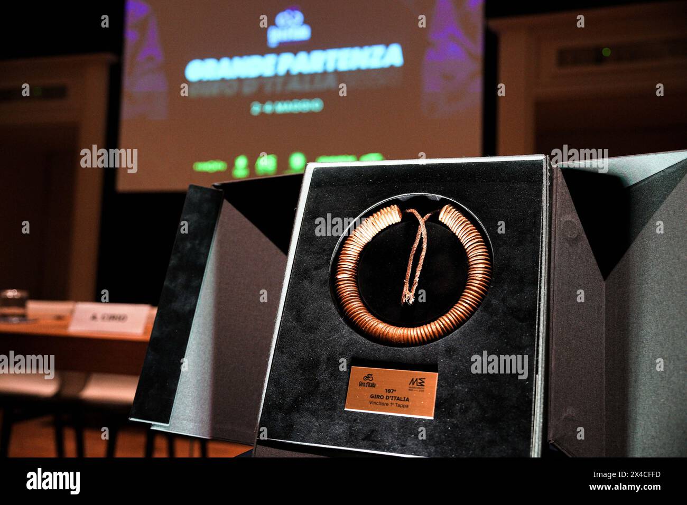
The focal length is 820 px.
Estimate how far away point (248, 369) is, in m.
1.02
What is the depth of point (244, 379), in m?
1.02
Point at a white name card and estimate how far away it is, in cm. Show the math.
Position in the image: (109, 317)
Edge pixels: (71, 317), (147, 317)
Span in pixels = 147 - 71 = 76 px
Real span ≈ 21.1 cm
Depth = focal length * real span / span in pixels = 820 * 21.1 / 76 = 227.7 cm
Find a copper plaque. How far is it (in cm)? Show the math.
Position in the image: (391, 392)
Edge pixels: (348, 388), (435, 395)
Span in pixels = sqrt((435 - 348)^2 + (395 - 388)^2) = 87 px
Real span ≈ 8.8 cm
Depth = focal length * real span / span in pixels = 820 * 8.8 / 87 = 82.9 cm
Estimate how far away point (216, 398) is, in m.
1.00
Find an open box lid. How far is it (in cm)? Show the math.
Position in the image: (217, 310)
Edge pixels: (186, 434), (252, 180)
Span in pixels = sqrt((252 - 186)^2 + (434 - 180)^2) = 262 px
Real span ≈ 32.3 cm
Depth = focal length * real span / span in pixels = 820 * 32.3 / 262 = 101.1 cm
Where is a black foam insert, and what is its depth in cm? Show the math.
Position in the image: (487, 330)
Edge pixels: (332, 446), (516, 159)
Span in pixels = sqrt((516 - 332)^2 + (446 - 159)^2) = 341 px
Real span ≈ 35.1 cm
Depth = focal length * real span / span in pixels = 820 * 35.1 / 341 = 84.4 cm
